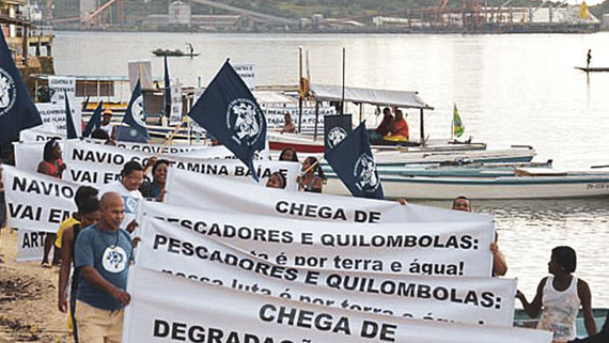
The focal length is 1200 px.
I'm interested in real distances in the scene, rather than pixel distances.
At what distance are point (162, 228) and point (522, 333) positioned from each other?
267cm

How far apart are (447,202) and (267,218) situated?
22351 mm

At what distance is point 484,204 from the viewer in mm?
31393

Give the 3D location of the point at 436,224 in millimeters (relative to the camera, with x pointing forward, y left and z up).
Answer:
(10184, -1116, -452)

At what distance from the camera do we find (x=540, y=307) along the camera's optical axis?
31.7 ft

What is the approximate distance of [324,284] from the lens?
29.1 ft

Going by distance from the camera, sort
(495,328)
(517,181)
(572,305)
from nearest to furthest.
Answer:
(495,328)
(572,305)
(517,181)

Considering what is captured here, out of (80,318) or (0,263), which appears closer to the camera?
(80,318)

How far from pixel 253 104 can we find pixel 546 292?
19.1 feet

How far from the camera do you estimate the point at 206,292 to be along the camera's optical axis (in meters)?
7.87

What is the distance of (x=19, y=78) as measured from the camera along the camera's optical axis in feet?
42.6

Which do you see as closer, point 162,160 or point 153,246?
point 153,246

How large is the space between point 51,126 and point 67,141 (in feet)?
31.1

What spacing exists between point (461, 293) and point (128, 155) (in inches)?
225

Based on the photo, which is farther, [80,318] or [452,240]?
[452,240]

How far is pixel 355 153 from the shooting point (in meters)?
14.1

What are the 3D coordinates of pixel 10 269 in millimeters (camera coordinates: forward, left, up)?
(14804, 3633, -1213)

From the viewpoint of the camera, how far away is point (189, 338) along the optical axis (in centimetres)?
788

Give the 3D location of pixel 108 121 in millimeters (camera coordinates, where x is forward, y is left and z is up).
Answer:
(25973, 4243, 1087)

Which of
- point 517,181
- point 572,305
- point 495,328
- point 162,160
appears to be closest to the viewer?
point 495,328

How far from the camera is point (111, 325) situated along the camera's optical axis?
8411mm

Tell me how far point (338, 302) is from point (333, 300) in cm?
4

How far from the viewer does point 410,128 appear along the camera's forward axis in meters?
65.9
